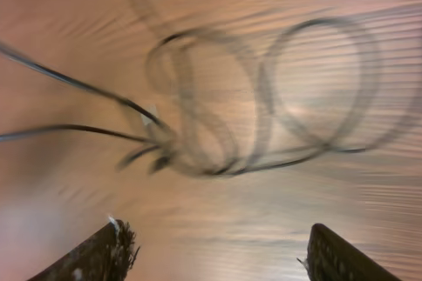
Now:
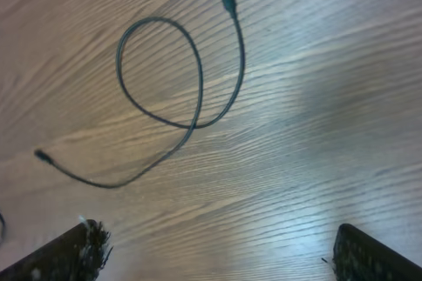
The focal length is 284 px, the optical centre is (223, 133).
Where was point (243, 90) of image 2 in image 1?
[403, 132]
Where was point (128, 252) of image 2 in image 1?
[171, 246]
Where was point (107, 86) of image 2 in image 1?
[246, 67]
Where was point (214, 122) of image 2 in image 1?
[355, 151]
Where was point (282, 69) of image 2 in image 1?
out of view
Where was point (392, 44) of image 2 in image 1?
out of view
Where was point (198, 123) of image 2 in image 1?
[333, 144]
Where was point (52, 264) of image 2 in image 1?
on the gripper
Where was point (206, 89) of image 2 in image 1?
[360, 114]
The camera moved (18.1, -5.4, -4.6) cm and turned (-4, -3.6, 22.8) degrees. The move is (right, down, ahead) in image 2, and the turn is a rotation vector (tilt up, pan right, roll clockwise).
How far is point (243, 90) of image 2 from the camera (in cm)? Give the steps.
Match in image 1: (403, 132)
Lens distortion: small
Corrected for the turn = (403, 132) rotated by (4, 3.6, -22.8) degrees = (411, 35)
Shift in x = 411 - 243 = 168 px
Pixels from centre = 411 - 223 = 188 px
Depth = (focal length · move right - pixels from centre · move ahead) / shift = (284 · 18.1 - 188 · (-4.6)) / 168 = (5140.4 - (-864.8)) / 168 = 6005.2 / 168 = 35.7 cm
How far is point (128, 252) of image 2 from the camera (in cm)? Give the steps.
Match in image 1: (171, 246)
Lens distortion: small
Corrected for the turn = (171, 246) rotated by (4, 3.6, -22.8) degrees = (232, 231)
Shift in x = 232 - 128 = 104 px
Pixels from centre = 232 - 223 = 9 px
Depth = (focal length · move right - pixels from centre · move ahead) / shift = (284 · 18.1 - 9 · (-4.6)) / 104 = (5140.4 - (-41.4)) / 104 = 5181.8 / 104 = 49.8 cm
